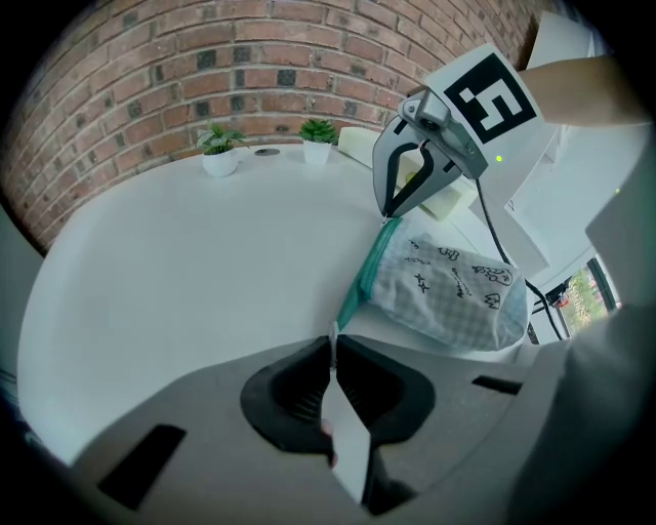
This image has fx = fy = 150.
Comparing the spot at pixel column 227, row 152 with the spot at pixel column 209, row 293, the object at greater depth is the spot at pixel column 227, row 152.
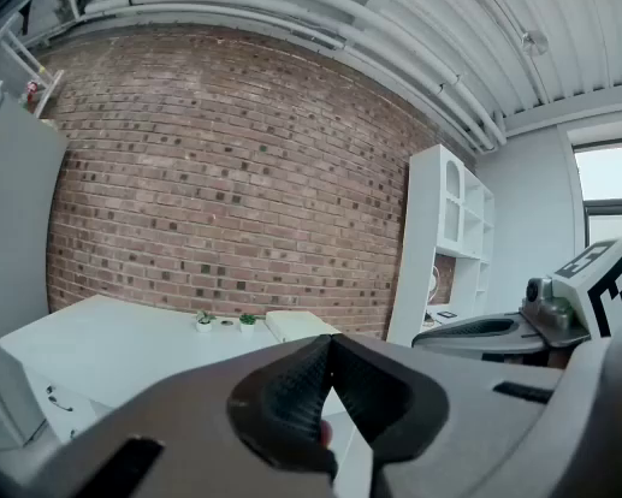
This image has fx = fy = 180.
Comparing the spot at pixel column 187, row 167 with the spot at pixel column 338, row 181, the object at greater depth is the spot at pixel column 338, row 181.
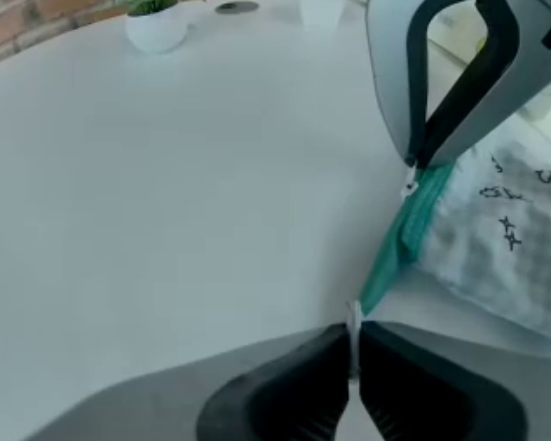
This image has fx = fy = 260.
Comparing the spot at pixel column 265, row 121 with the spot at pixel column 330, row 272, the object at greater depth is the spot at pixel column 265, row 121.
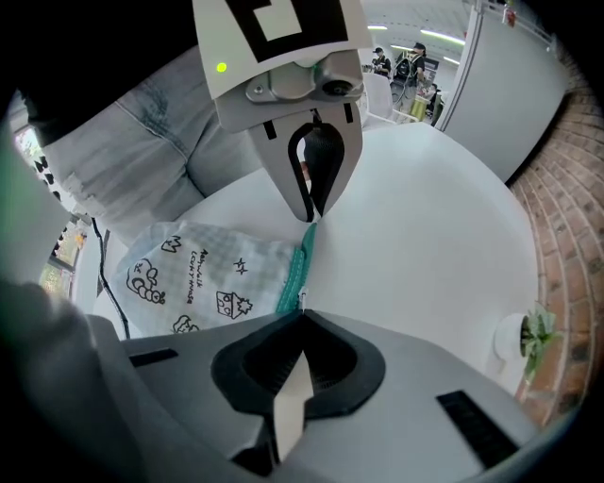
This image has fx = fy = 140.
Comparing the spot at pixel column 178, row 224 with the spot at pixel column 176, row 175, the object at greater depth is the spot at pixel column 176, row 175.
